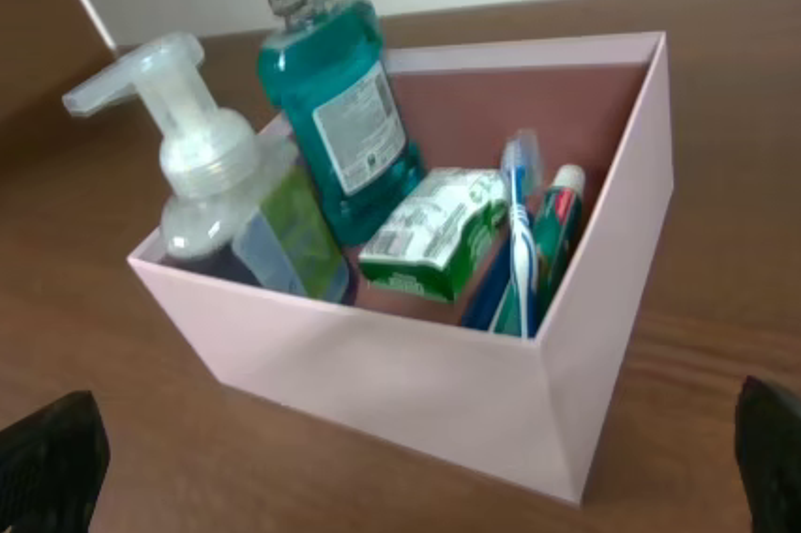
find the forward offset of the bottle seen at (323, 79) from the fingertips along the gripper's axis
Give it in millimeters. The bottle seen at (323, 79) is 246 millimeters ahead.
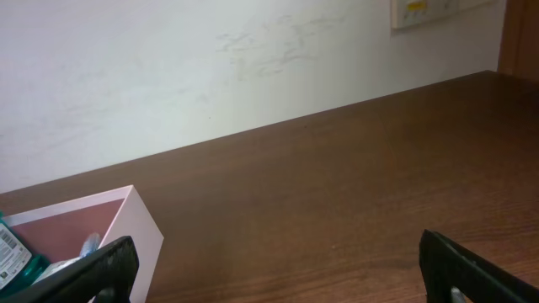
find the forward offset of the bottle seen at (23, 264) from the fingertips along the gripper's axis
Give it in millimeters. The bottle seen at (23, 264) is 166 millimeters ahead.
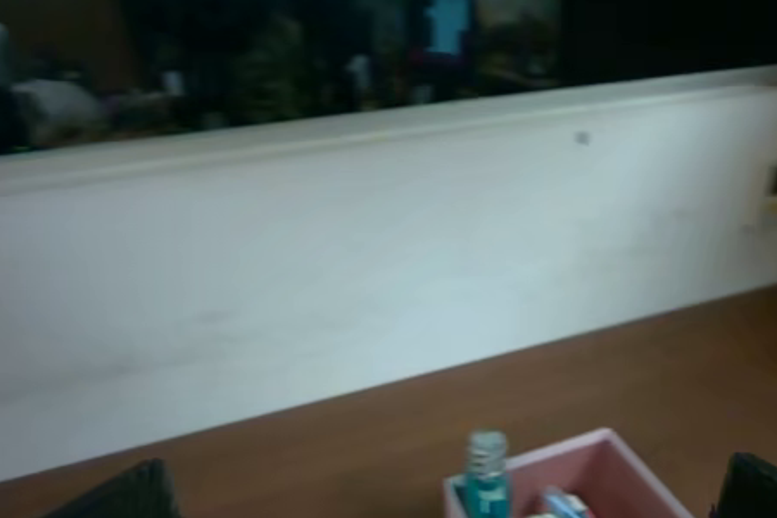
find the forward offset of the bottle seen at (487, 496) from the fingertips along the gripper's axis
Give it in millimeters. The bottle seen at (487, 496) is 285 millimeters ahead.
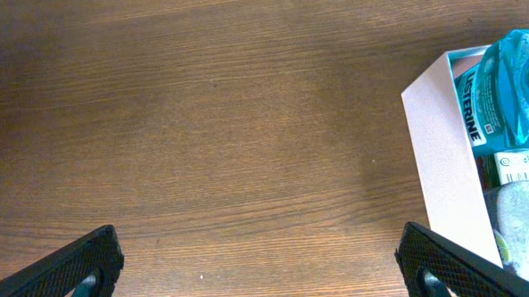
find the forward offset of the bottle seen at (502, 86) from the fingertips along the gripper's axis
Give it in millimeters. The bottle seen at (502, 86) is 105 millimeters ahead.
